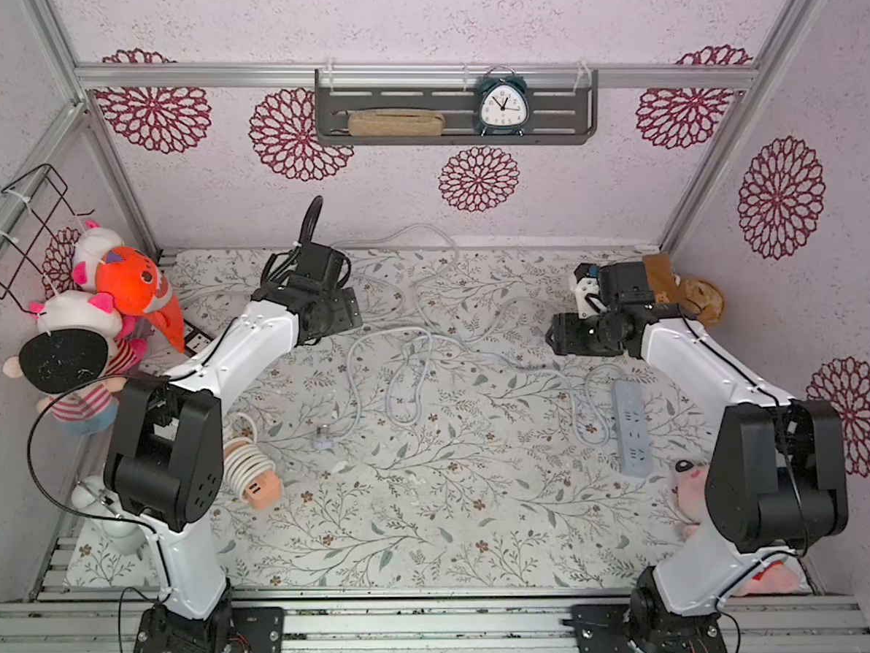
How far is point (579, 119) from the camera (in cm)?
95.2
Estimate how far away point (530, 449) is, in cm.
93.9
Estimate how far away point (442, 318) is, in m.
1.123
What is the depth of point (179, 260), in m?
1.228
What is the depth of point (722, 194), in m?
1.097
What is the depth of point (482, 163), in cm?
112.4
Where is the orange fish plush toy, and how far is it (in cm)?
(133, 284), 90.6 cm
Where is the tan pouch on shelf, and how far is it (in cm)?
(362, 122), 89.6 cm
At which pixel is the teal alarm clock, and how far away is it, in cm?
(496, 112), 91.6 cm
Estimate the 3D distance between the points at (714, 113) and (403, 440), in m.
0.849
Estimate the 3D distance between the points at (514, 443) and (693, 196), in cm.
65.9
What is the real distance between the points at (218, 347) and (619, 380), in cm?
75.7
